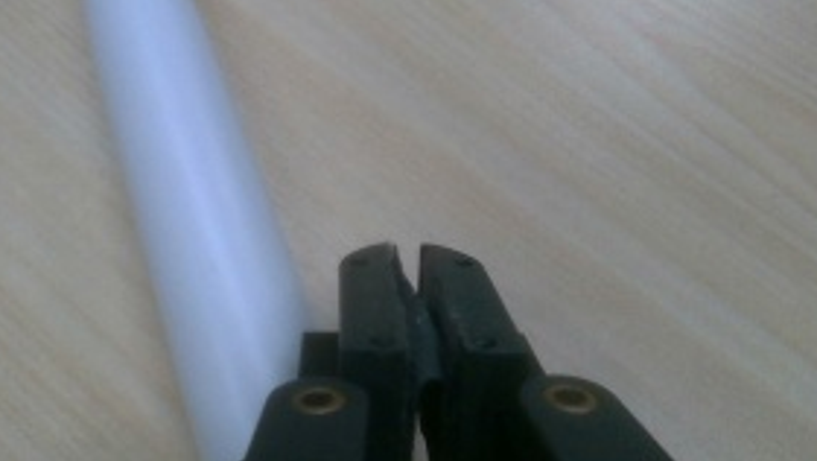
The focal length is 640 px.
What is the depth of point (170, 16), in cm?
14.2
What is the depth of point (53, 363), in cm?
12.4
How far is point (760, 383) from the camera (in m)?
0.132
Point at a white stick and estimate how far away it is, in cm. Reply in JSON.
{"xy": [211, 237], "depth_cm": 10.4}
